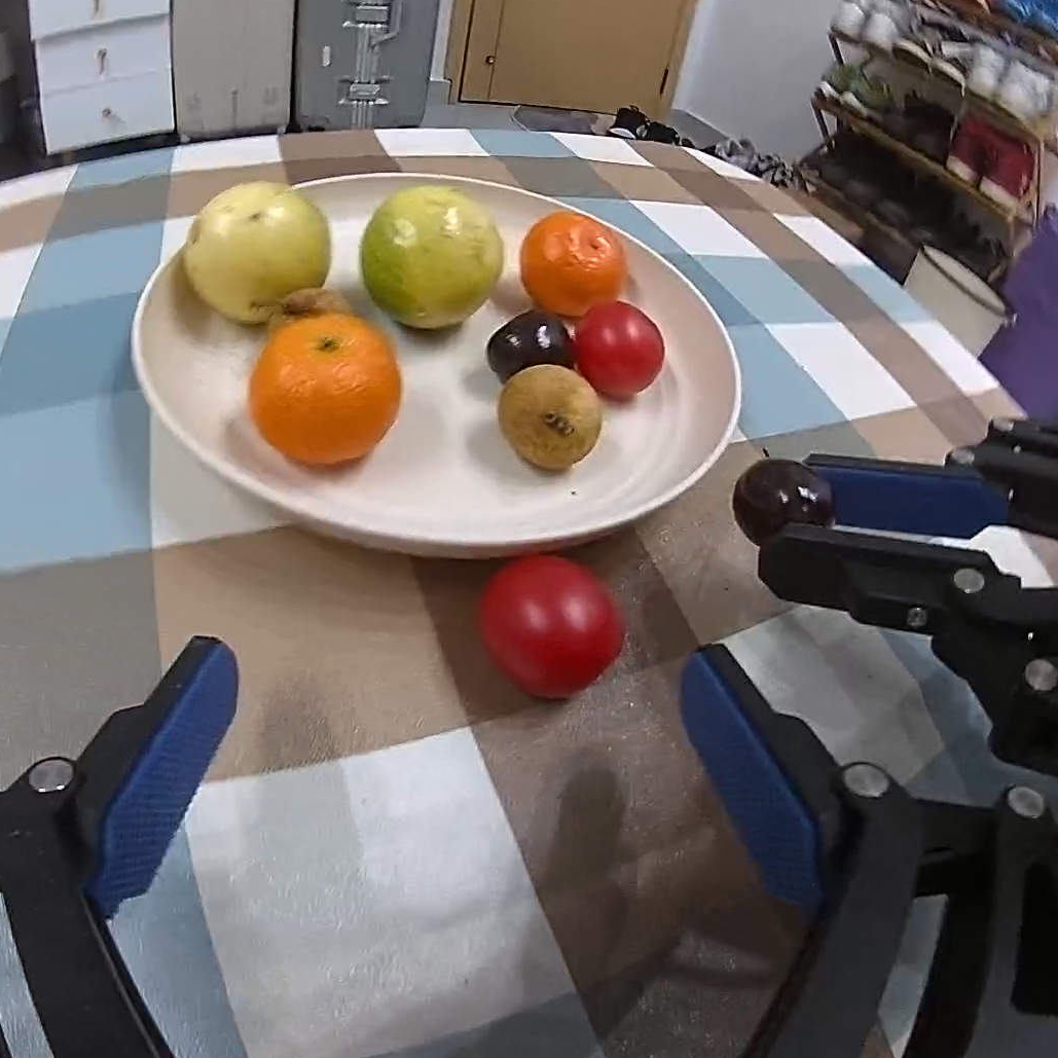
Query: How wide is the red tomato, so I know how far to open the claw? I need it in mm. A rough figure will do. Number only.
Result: 33
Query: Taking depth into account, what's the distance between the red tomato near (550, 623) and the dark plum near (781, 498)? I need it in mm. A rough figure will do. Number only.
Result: 72
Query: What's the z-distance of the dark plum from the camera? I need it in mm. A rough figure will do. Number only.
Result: 153
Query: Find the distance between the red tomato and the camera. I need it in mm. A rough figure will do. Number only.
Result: 144
